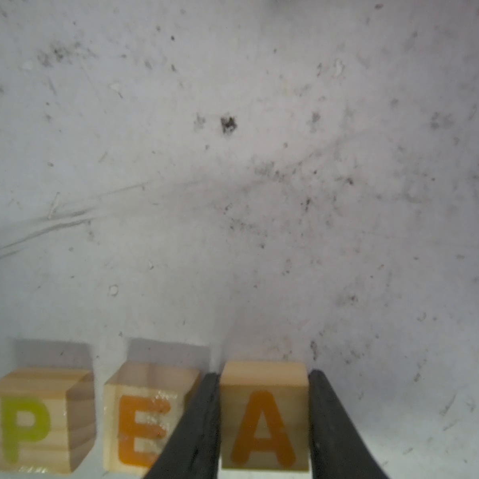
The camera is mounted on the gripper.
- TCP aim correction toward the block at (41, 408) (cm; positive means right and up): -7.7, -0.4
